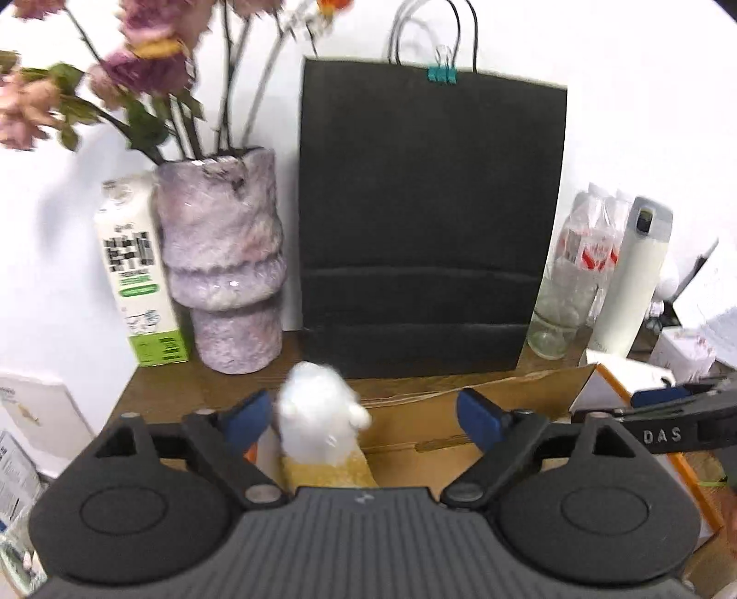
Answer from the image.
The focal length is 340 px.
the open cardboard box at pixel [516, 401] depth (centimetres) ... 28
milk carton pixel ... [138, 277]
